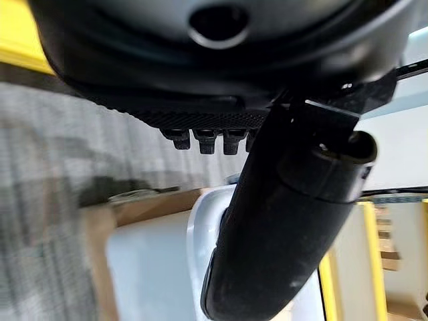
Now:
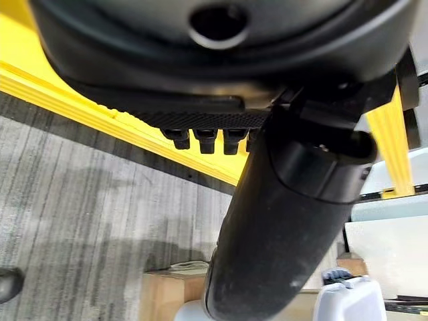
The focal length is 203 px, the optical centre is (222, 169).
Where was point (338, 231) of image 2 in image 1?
on the gripper
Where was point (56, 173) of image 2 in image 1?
out of view
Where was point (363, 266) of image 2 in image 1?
hidden
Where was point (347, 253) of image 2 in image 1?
hidden
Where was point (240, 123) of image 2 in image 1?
on the gripper
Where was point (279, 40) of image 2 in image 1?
on the gripper
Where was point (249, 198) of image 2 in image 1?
on the gripper
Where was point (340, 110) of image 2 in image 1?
on the gripper
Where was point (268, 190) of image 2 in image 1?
on the gripper
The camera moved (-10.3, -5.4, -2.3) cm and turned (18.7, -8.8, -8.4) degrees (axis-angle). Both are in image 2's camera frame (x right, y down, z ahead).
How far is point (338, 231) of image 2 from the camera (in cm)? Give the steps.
Same point in image 1: it moves with the camera, so can't triangulate
Estimated depth ≈ 6.5 cm
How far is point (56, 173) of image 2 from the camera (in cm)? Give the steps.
Same point in image 1: out of view, so can't triangulate
Estimated depth ≈ 44.6 cm
